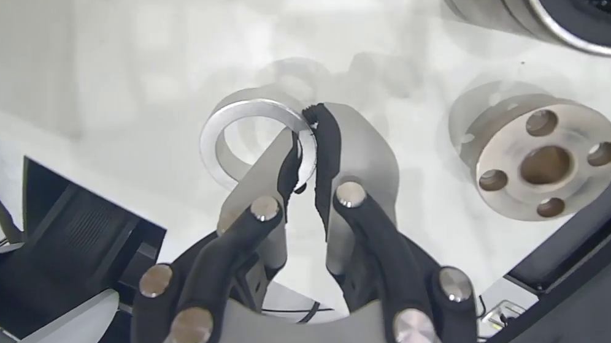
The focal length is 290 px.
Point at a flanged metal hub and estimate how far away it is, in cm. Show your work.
Location: (545, 167)
Opposite edges: (476, 187), (610, 122)
Size in pixels = √((610 − 476)² + (187 − 122)²) = 149 px
Physical size ≈ 5.6 cm
Depth = focal length × physical size ÷ size in pixels = 290 × 5.6 ÷ 149 = 10.9 cm
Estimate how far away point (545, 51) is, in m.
0.12
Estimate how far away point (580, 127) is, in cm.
10.6
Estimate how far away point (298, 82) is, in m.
0.14
